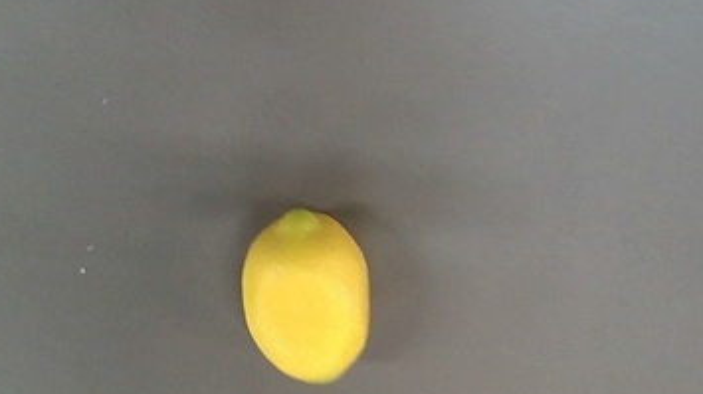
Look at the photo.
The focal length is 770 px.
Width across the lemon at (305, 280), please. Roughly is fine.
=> 2 inches
